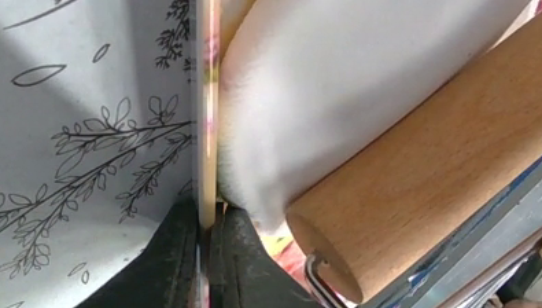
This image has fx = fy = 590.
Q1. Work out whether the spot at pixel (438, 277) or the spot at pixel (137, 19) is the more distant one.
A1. Of the pair the spot at pixel (438, 277) and the spot at pixel (137, 19), the one farther out is the spot at pixel (438, 277).

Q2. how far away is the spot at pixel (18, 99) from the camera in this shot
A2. From where the picture was taken, the spot at pixel (18, 99) is about 9.2 cm away.

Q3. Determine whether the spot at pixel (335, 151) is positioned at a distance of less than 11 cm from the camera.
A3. Nope

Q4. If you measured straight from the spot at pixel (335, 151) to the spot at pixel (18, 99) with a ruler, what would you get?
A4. Taking depth into account, the spot at pixel (335, 151) and the spot at pixel (18, 99) are 8.3 cm apart.

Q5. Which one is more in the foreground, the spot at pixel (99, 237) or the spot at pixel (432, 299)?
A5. Between the spot at pixel (99, 237) and the spot at pixel (432, 299), the lens is nearest to the spot at pixel (99, 237).

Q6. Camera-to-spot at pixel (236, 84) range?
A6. The spot at pixel (236, 84) lies at roughly 11.5 cm from the camera.

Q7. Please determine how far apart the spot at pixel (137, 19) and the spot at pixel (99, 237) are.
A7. The real-world distance between the spot at pixel (137, 19) and the spot at pixel (99, 237) is approximately 5.6 cm.

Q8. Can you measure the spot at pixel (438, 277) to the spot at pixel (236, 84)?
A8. The distance separating the spot at pixel (438, 277) and the spot at pixel (236, 84) is roughly 38.4 cm.

